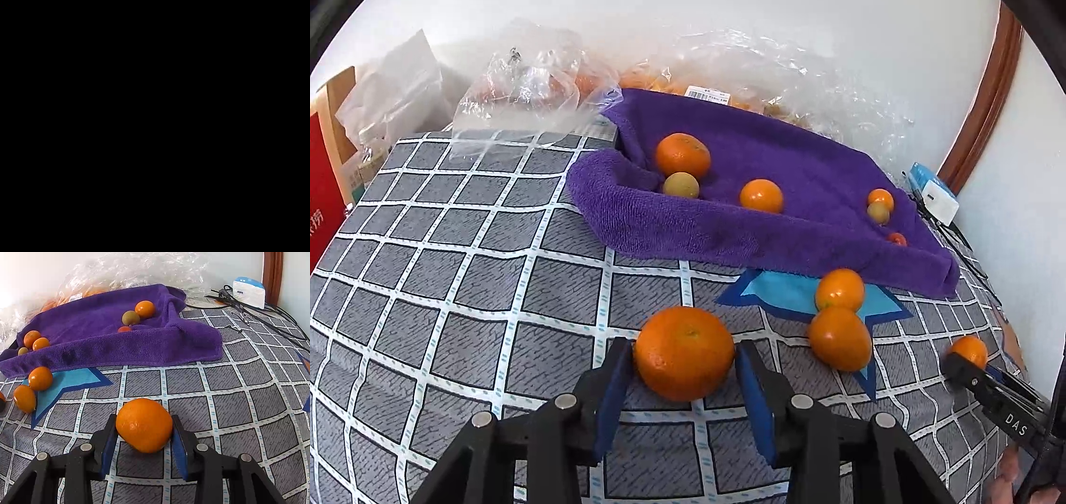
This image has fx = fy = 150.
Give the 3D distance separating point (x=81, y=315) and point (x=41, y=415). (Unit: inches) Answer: That's roughly 10.0 inches.
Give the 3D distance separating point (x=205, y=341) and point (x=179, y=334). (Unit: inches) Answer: That's roughly 1.3 inches.
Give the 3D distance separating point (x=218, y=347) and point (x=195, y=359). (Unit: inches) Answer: That's roughly 1.3 inches.
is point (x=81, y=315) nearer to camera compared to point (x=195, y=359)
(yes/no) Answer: No
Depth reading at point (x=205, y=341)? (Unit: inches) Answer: It's roughly 6.4 inches from the lens.
